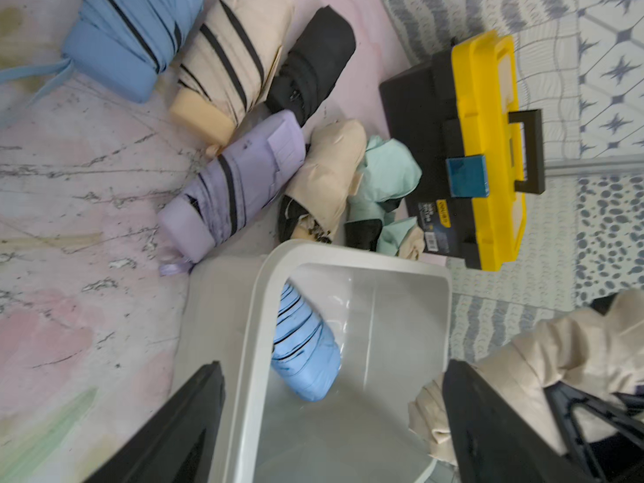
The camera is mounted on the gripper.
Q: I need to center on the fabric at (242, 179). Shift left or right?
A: left
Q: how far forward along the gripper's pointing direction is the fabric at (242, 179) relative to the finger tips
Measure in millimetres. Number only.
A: 188
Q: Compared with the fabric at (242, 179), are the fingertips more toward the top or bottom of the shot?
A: bottom
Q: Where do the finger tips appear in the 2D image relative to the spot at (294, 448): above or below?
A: above
